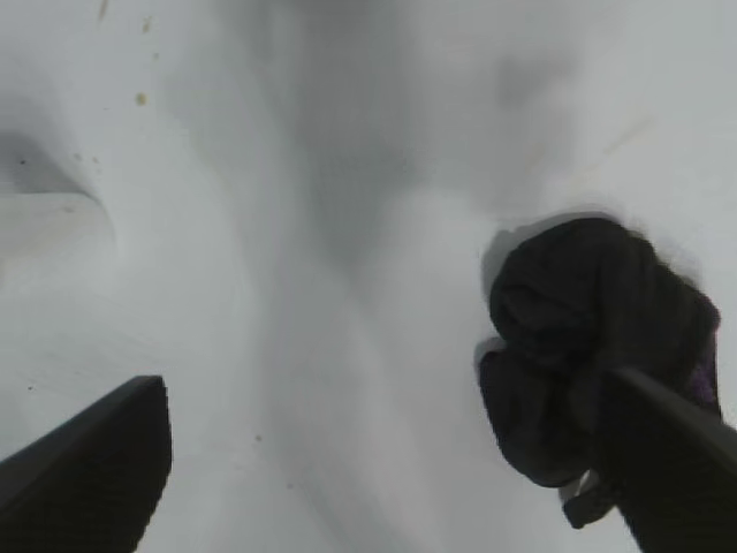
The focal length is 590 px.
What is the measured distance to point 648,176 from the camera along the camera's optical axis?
229 mm

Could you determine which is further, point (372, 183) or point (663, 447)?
point (372, 183)

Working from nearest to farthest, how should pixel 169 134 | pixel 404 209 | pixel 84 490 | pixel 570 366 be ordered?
pixel 84 490 < pixel 570 366 < pixel 404 209 < pixel 169 134

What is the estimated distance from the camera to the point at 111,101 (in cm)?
32.6

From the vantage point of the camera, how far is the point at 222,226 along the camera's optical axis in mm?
312

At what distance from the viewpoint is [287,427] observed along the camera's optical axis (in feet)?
1.060

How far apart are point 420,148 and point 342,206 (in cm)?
4.8

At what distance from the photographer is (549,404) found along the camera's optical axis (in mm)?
232

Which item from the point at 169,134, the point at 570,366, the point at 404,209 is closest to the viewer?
the point at 570,366

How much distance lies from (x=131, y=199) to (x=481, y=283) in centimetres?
20.2

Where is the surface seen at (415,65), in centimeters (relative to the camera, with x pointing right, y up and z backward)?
(1.8, 8.5, -25.5)

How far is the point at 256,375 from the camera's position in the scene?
32.4 cm

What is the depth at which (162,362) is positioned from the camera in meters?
0.350

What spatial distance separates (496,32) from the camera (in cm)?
24.0

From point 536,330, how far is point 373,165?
103 mm

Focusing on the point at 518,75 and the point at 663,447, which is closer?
the point at 663,447

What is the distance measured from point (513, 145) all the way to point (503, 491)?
16.0 centimetres

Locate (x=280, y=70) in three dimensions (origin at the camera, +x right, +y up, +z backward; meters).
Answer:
(-0.043, 0.091, -0.281)

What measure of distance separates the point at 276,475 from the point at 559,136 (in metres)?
0.233

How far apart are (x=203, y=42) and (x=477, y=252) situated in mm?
171

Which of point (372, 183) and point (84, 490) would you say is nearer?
point (84, 490)

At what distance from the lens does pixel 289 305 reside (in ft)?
1.003

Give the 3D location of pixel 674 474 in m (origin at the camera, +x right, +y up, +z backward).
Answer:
(0.048, -0.034, -0.095)
